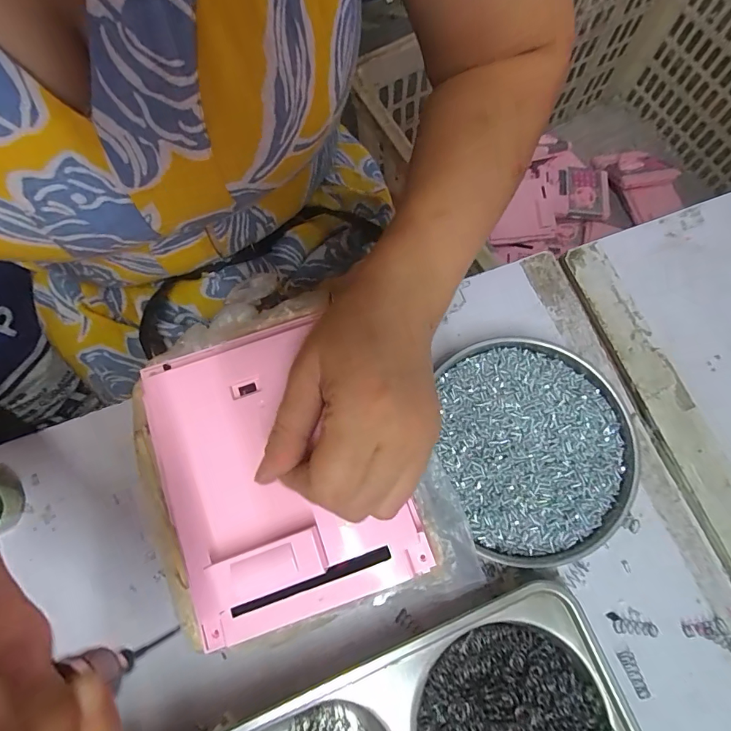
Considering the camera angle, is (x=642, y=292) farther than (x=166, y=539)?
Yes

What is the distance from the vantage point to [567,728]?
0.218m

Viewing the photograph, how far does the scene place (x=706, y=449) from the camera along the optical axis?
0.279 m

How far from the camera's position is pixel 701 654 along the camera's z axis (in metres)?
0.255

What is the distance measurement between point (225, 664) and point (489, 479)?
19.7cm

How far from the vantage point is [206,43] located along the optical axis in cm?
17.5

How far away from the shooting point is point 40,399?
741 millimetres

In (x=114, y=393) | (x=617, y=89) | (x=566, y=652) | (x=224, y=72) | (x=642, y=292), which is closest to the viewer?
(x=224, y=72)

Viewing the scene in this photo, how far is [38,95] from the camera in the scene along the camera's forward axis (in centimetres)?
16.7

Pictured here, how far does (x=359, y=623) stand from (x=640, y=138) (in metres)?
1.411

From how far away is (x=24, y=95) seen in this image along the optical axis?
0.166 meters

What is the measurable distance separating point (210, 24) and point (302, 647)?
0.323 m

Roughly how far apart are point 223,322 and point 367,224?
17.8 centimetres

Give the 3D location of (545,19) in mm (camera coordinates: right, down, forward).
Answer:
(107, -205, 256)

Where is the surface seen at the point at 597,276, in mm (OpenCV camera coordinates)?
(167, -64, 311)

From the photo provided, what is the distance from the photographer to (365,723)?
0.238 m

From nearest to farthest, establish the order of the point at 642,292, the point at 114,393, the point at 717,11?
the point at 642,292, the point at 114,393, the point at 717,11

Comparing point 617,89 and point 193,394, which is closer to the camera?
point 193,394

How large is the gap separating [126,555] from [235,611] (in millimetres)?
108

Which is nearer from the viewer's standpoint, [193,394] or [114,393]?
[193,394]

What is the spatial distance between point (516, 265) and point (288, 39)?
0.216 metres

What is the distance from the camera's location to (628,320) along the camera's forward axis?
30.4cm

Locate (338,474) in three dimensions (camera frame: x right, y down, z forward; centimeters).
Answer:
(-1.1, 4.6, 18.1)
